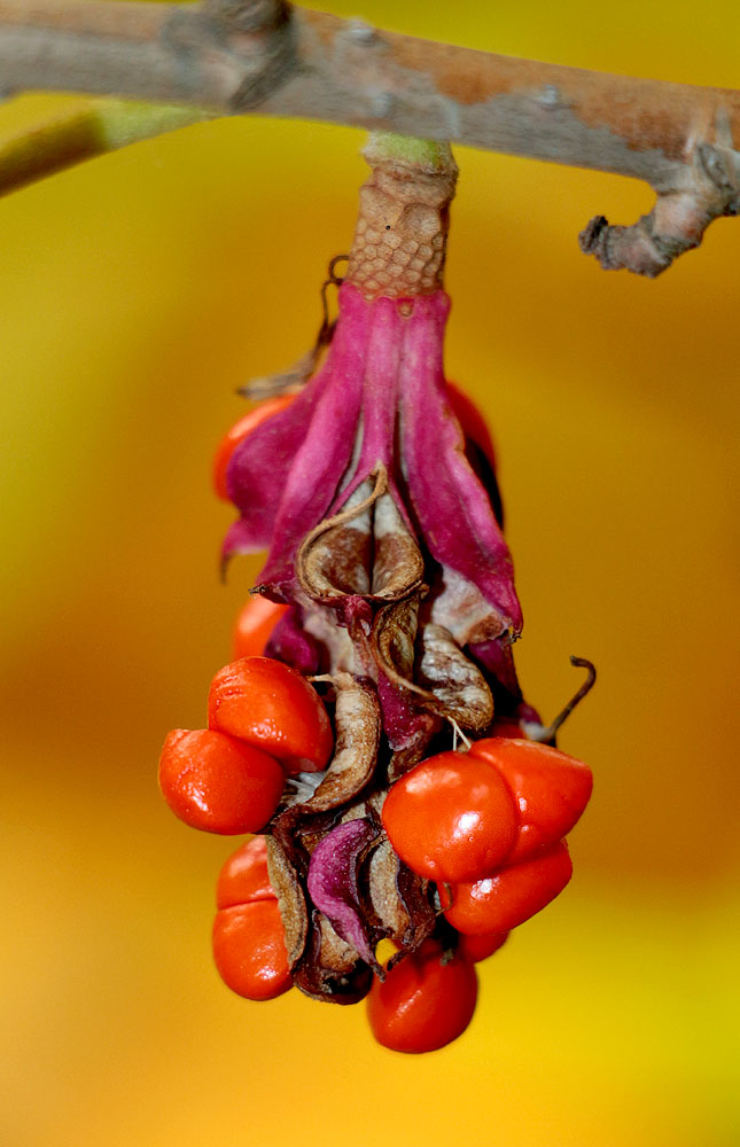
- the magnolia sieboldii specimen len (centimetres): 5.2
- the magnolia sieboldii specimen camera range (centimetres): 10.5
